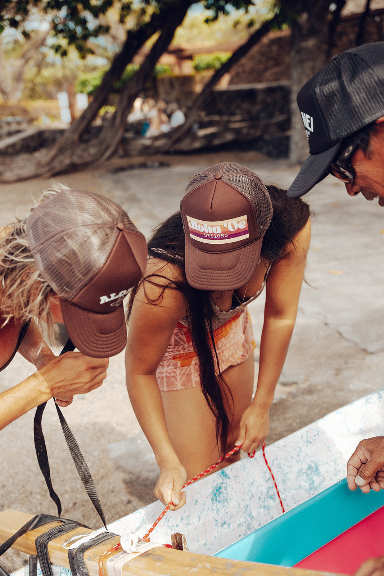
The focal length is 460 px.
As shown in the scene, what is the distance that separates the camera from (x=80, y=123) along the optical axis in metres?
9.41

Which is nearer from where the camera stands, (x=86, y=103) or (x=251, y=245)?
(x=251, y=245)

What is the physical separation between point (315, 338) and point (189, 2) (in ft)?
24.8

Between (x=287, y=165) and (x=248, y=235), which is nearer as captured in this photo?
(x=248, y=235)

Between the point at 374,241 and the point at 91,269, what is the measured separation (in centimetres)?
456

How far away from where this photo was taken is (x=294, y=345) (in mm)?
3182

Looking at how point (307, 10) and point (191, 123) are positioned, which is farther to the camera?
point (191, 123)

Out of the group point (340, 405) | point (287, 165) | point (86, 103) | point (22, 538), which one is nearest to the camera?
point (22, 538)

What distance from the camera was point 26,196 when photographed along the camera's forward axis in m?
7.61

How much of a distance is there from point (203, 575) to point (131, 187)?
7.44 metres

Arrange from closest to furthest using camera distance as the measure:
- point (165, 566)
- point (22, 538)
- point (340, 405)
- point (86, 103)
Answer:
point (165, 566)
point (22, 538)
point (340, 405)
point (86, 103)

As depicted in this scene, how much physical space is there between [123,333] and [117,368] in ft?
6.90

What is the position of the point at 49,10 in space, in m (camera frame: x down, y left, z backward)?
(-4.65, 2.40, -7.68)

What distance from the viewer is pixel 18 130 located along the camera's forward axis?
10953mm

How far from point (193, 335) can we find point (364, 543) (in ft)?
2.85

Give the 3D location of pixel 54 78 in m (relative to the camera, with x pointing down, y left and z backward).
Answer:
(-11.32, 7.44, -24.75)

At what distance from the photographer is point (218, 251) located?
51.7 inches

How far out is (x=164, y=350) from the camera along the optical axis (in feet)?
4.89

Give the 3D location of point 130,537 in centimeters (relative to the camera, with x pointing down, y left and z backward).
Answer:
(61, 15, -112)

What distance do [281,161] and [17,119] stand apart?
7.25 meters

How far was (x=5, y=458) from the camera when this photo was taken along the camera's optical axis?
2.36 m

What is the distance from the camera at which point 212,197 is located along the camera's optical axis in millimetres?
1289

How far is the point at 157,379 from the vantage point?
1.72 metres
